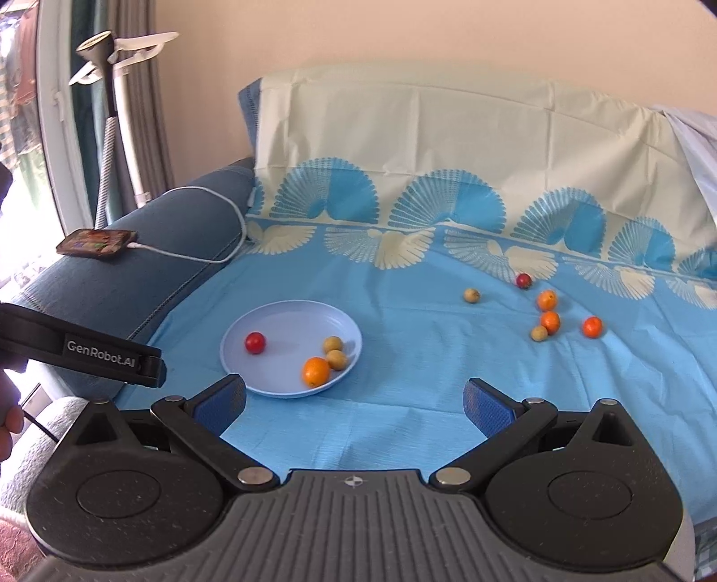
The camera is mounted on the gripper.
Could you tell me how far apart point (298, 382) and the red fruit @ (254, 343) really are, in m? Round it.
0.09 meters
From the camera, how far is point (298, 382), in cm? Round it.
40 centimeters
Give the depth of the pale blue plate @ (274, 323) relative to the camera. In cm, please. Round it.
49 centimeters
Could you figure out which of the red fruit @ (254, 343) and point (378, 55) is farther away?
point (378, 55)
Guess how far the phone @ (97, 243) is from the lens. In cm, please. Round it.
40 centimeters
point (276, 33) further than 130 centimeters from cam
no
